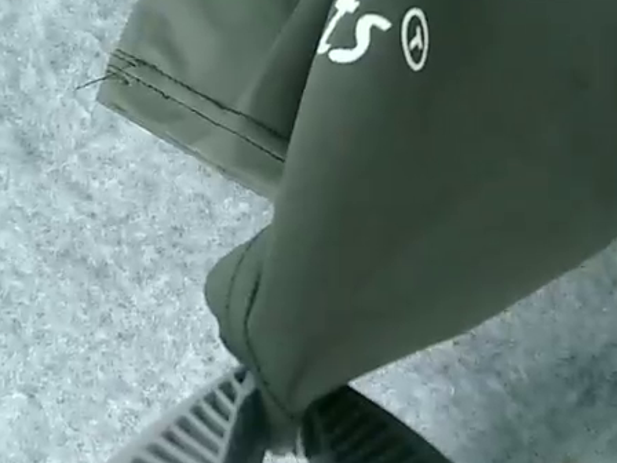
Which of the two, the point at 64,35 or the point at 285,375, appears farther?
the point at 64,35

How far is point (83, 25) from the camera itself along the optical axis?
23.6 cm

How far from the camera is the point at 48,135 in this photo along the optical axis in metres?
0.243

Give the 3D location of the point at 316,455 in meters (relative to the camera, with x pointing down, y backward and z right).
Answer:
(0.038, -0.104, 0.001)

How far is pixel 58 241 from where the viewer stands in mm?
248

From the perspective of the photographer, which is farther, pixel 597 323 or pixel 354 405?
pixel 597 323

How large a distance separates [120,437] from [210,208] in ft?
0.339

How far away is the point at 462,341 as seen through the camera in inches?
9.05

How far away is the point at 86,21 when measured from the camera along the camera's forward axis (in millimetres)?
235

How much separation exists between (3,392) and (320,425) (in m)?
0.202

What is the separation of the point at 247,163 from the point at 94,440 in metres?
0.132

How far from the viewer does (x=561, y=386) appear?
0.227 meters

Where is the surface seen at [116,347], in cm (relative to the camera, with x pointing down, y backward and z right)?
(4.7, -25.0, -7.7)

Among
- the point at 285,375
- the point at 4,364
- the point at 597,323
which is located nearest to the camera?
the point at 285,375

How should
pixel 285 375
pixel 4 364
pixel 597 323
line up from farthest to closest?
pixel 4 364, pixel 597 323, pixel 285 375

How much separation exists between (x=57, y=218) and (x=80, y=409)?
7.9 cm

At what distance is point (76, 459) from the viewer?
0.260m

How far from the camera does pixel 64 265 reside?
0.817ft

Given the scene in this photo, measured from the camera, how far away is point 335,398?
116 mm

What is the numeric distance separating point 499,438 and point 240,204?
5.23 inches

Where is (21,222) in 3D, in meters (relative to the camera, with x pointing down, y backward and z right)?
(-0.003, -0.249, -0.113)

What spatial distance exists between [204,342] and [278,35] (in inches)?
4.66
